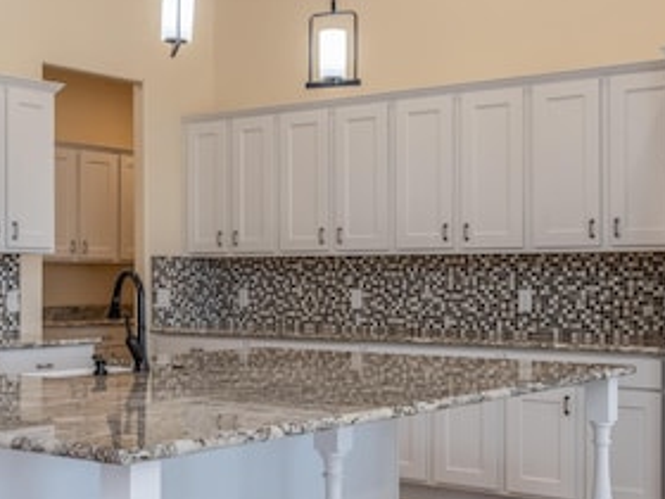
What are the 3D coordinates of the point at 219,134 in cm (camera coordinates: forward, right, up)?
(731, -72, 73)

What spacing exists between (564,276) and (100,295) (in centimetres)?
375

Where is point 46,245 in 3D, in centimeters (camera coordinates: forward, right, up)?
(611, -154, 2)

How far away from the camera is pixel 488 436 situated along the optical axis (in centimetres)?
597

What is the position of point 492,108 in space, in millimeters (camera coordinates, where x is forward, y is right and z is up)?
(6261, 838, 744)

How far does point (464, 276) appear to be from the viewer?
6720 mm

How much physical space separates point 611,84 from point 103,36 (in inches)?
116

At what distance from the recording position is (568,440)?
5.74m

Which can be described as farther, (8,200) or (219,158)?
(219,158)

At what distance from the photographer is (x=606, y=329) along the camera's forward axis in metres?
6.27

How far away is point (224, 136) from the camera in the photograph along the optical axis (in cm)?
729

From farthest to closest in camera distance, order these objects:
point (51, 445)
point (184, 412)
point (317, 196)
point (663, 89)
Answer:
point (317, 196) > point (663, 89) > point (184, 412) > point (51, 445)

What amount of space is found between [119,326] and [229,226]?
149 centimetres

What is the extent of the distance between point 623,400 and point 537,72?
6.25 ft

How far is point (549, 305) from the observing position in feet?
21.2

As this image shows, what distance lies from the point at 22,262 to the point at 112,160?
7.83ft

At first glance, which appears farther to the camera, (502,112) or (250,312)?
(250,312)

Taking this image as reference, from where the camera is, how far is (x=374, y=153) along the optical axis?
6.68 m

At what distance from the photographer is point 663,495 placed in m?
5.42

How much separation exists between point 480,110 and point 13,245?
2583mm

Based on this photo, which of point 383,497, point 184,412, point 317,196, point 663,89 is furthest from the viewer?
point 317,196

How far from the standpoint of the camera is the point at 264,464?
4.10 metres

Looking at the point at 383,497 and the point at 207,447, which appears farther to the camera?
the point at 383,497
